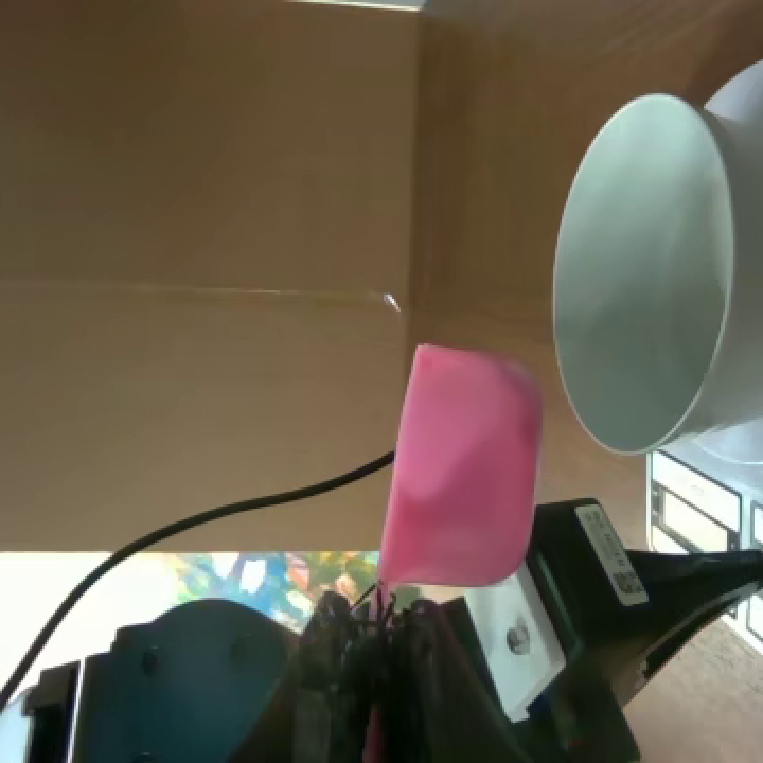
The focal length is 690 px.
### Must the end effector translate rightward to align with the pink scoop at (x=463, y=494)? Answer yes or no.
Yes

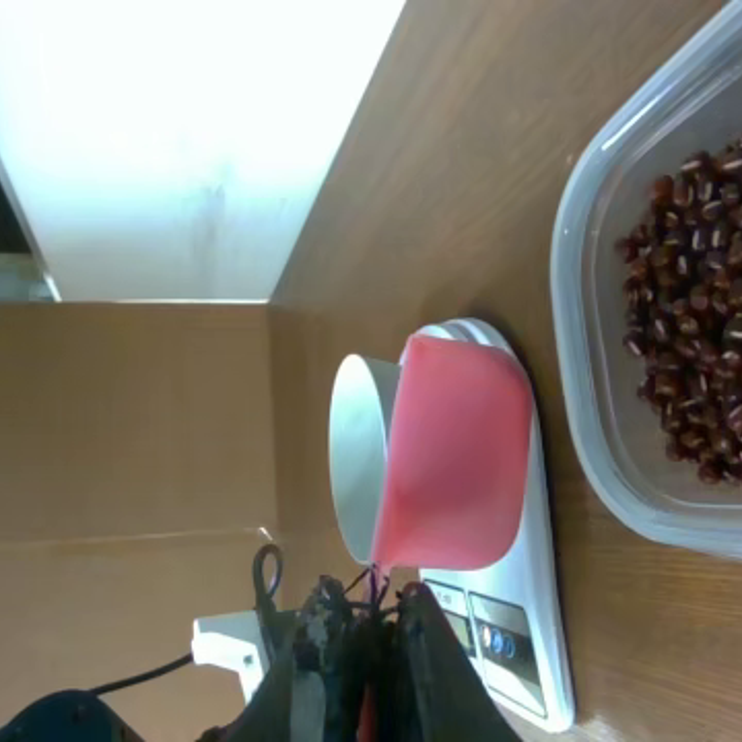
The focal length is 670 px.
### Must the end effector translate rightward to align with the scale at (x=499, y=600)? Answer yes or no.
Yes

